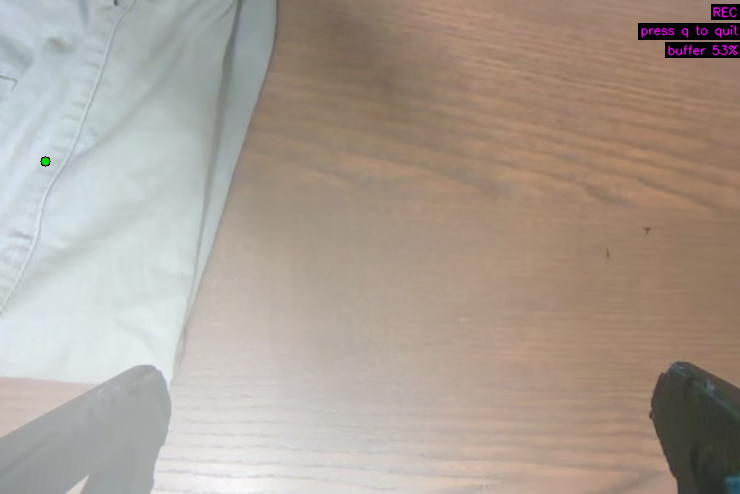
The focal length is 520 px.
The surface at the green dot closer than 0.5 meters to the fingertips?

Yes.

